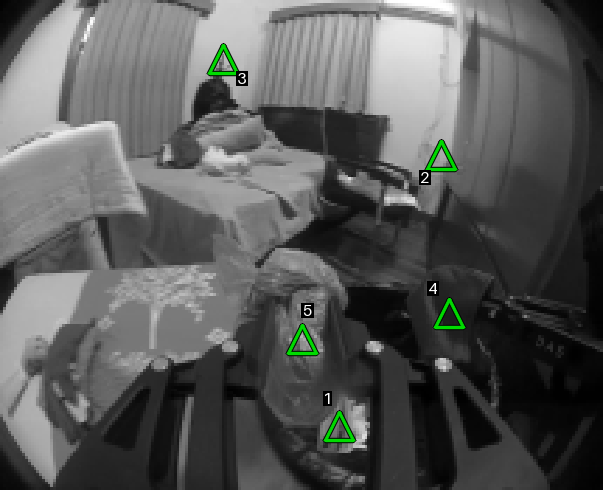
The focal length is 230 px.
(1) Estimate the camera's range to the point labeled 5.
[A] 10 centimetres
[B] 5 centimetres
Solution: [A]
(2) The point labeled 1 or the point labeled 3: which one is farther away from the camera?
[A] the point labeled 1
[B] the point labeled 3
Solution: [B]
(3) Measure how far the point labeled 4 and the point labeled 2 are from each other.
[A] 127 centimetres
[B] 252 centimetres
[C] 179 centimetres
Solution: [B]
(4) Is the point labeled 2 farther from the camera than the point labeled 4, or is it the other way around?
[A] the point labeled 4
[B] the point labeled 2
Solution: [B]
